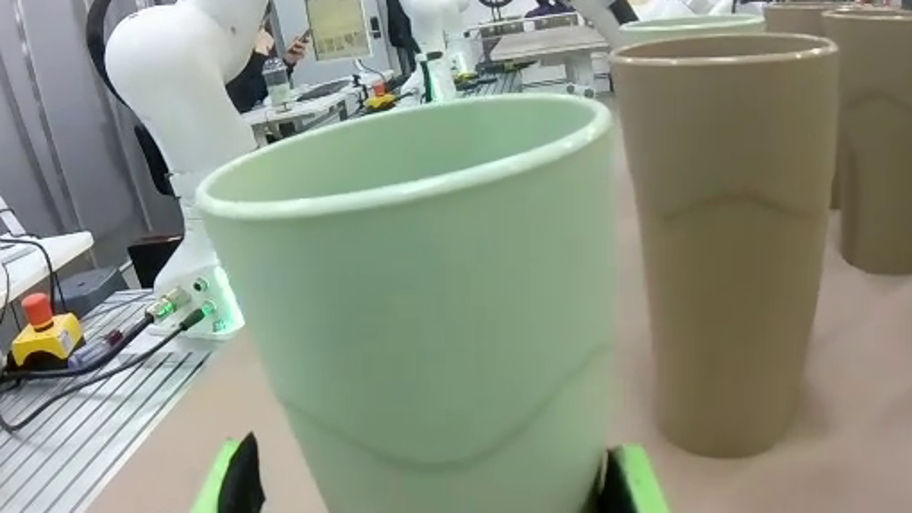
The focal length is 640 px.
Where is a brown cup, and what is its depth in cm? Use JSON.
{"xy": [728, 113], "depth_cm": 17.7}
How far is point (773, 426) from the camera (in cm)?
22.6
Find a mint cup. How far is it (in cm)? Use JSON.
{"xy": [417, 260], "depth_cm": 8.7}
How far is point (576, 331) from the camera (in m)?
0.103
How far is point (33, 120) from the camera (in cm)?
357.0
